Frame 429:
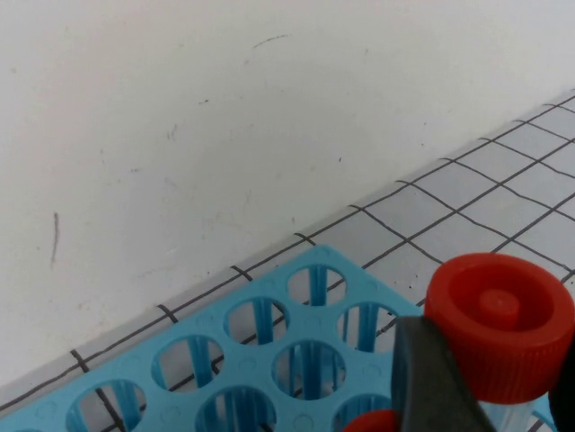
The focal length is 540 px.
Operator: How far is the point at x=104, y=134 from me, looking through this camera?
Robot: That's 24.7 cm.
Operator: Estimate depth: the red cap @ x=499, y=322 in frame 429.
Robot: Maybe 11.2 cm.
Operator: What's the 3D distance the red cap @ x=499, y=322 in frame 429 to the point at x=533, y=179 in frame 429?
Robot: My estimate is 33.0 cm.
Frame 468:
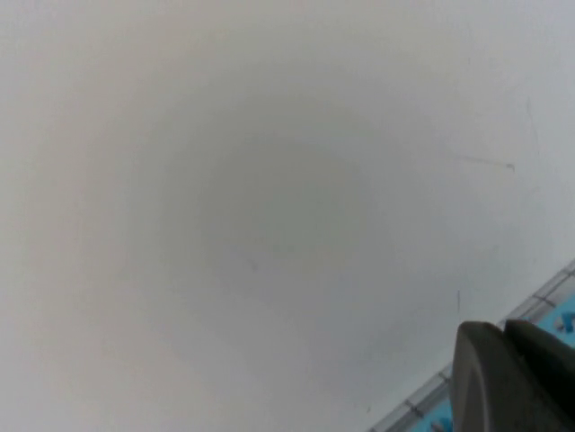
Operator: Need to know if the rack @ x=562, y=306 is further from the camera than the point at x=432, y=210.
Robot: Yes.
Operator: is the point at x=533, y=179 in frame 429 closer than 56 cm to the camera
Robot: Yes.
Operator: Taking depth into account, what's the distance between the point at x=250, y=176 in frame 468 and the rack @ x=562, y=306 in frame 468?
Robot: They're about 38.9 cm apart.
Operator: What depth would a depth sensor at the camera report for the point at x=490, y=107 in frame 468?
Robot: Close to 46.7 cm.
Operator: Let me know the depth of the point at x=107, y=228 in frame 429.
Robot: Its depth is about 27.2 cm.
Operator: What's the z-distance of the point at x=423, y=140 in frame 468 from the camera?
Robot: Around 45.0 cm.
